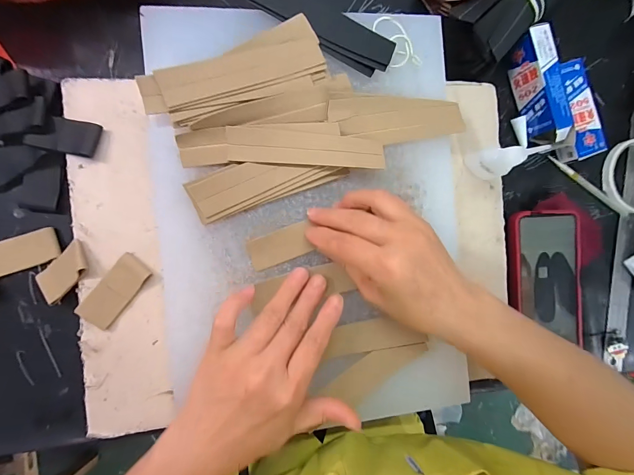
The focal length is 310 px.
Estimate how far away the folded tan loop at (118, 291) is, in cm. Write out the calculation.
Edge pixels: (141, 261), (88, 322)
Physical size ≈ 6.7 cm
Size in the image = √((141 - 88)² + (322 - 261)²) = 81 px
Depth = focal length × physical size / size in the image = 310 × 6.7 / 81 = 25.6 cm
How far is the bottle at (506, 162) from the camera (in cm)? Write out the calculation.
Edge pixels: (464, 162), (553, 149)
Physical size ≈ 8.0 cm
Size in the image = √((553 - 464)² + (162 - 149)²) = 90 px
Depth = focal length × physical size / size in the image = 310 × 8.0 / 90 = 27.6 cm
